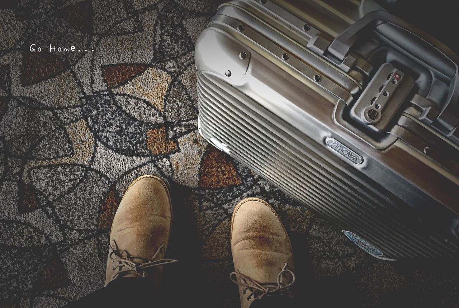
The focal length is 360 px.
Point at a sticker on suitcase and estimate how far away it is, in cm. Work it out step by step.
Position in the image: (366, 245)
Edge pixels: (342, 230), (396, 260)
Apparent span = √((396 - 342)² + (260 - 230)²) = 62 px
True span ≈ 10.0 cm
Depth = focal length · true span / apparent span = 360 · 10.0 / 62 = 58.1 cm
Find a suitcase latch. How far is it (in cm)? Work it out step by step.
Position in the image: (382, 98)
Edge pixels: (363, 124), (401, 71)
Apparent span = √((401 - 363)² + (124 - 71)²) = 65 px
True span ≈ 7.3 cm
Depth = focal length · true span / apparent span = 360 · 7.3 / 65 = 40.4 cm
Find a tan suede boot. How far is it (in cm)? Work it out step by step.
Position in the image: (141, 232)
Edge pixels: (132, 276), (152, 175)
Apparent span = √((152 - 132)² + (276 - 175)²) = 103 px
True span ≈ 17.7 cm
Depth = focal length · true span / apparent span = 360 · 17.7 / 103 = 61.9 cm
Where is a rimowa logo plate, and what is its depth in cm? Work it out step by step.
Position in the image: (344, 150)
Edge pixels: (325, 139), (362, 162)
Apparent span = √((362 - 325)² + (162 - 139)²) = 44 px
True span ≈ 5.0 cm
Depth = focal length · true span / apparent span = 360 · 5.0 / 44 = 40.9 cm
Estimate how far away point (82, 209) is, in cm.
64.8
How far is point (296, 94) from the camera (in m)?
0.41
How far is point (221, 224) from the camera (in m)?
0.66
